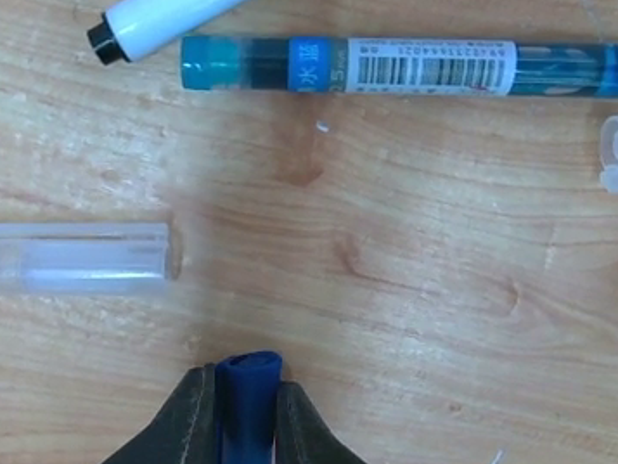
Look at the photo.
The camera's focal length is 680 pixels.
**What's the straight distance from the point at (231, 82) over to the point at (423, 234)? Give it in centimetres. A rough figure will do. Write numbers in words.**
Five centimetres

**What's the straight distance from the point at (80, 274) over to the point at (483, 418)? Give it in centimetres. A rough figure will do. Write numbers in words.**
Nine centimetres

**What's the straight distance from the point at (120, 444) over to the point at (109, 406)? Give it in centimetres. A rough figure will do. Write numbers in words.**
One centimetre

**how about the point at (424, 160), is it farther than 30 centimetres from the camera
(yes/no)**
No

